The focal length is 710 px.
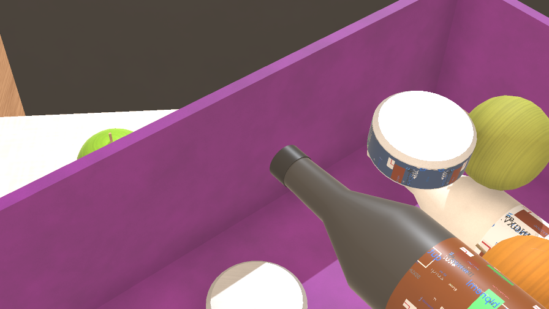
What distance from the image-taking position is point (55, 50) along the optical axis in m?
1.151

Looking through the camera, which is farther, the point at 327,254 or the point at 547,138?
the point at 327,254

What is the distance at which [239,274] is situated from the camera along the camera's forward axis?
2.005 ft

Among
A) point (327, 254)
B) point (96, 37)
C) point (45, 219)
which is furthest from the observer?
point (96, 37)

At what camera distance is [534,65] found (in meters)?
0.681

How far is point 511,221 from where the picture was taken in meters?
0.606

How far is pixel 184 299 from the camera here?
63.3 centimetres

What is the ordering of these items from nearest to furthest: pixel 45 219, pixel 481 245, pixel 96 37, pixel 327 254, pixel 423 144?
pixel 45 219, pixel 423 144, pixel 481 245, pixel 327 254, pixel 96 37

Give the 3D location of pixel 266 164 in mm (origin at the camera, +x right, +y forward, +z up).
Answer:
(-8, 667, -9)

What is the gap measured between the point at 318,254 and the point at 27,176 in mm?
311

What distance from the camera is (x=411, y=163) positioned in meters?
0.552

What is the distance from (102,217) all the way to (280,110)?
0.596 ft

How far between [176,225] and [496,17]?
1.198ft

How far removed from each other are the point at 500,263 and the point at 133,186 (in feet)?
0.923

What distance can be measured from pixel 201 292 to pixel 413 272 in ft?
0.794

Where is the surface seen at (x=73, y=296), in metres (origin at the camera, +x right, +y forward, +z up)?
(-0.167, 0.593, -0.118)

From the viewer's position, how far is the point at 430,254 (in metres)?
0.462

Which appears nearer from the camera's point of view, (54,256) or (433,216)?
(54,256)

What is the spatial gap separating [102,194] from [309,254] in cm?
21.7

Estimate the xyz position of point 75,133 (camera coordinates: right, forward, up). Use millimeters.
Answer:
(-218, 780, 22)

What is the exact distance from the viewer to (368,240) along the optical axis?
47.9cm

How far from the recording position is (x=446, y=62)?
77.3cm

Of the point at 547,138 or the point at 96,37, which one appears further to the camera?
the point at 96,37
